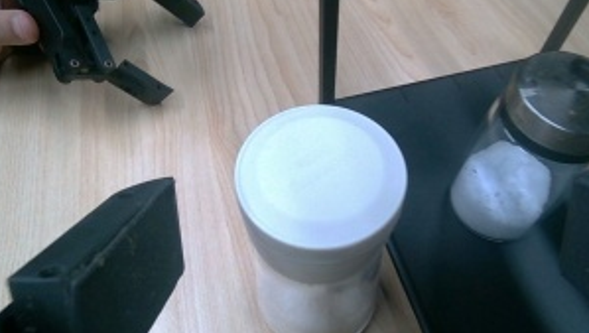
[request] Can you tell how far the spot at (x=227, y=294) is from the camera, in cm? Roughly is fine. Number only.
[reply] 26
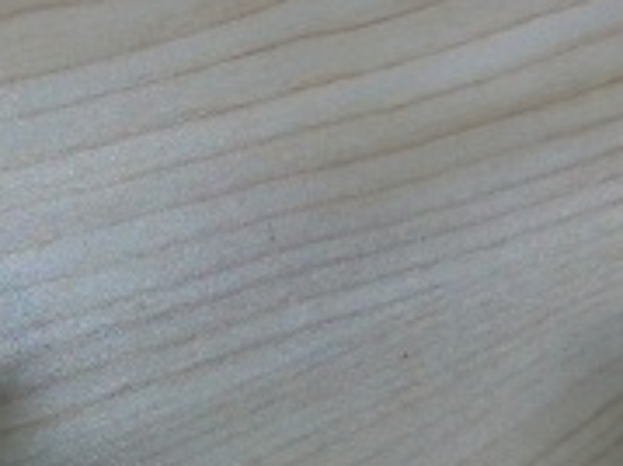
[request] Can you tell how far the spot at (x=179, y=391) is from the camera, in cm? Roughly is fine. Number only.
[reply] 12
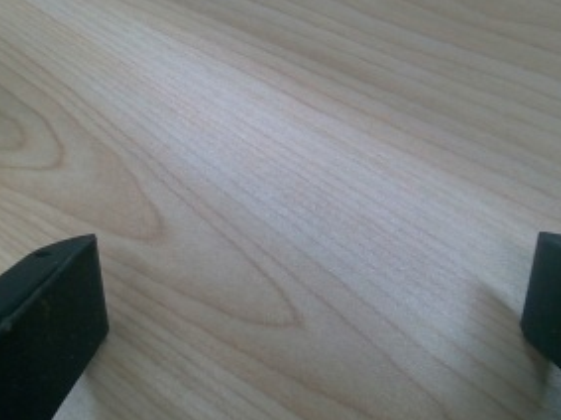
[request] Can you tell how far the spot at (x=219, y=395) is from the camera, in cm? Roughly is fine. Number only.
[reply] 11
